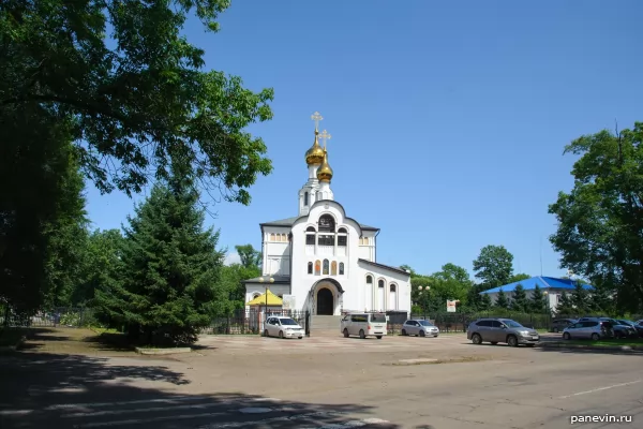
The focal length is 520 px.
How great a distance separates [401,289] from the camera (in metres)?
57.9

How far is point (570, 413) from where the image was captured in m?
8.77

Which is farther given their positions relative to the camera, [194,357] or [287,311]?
[287,311]

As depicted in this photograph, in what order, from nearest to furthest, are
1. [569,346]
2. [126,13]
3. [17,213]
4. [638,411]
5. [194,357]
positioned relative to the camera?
[638,411] < [126,13] < [17,213] < [194,357] < [569,346]

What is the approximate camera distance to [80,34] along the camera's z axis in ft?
34.9

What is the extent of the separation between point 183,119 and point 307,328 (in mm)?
30003

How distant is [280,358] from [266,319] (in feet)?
61.6

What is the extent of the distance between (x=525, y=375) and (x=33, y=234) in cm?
1407

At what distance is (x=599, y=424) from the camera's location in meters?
7.91

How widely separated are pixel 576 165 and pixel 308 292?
30028mm

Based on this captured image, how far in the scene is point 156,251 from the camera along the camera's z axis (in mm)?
21734

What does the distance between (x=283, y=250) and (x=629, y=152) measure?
1638 inches

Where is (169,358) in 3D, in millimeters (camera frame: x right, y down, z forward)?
(-5370, 5104, 18344)

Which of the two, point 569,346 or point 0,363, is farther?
point 569,346

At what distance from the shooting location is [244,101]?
12016 mm

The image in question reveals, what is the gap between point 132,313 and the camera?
2069 cm

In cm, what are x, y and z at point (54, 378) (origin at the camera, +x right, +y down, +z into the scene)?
(-640, 391, 1239)

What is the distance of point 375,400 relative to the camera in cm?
1029

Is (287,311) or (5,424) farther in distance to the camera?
(287,311)

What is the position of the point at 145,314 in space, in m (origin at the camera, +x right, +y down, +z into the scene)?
(-7.14, 4.06, 20.97)

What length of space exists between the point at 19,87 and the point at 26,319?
1001 cm

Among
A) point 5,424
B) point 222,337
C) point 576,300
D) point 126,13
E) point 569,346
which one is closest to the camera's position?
point 5,424

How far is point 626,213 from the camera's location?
30047 millimetres
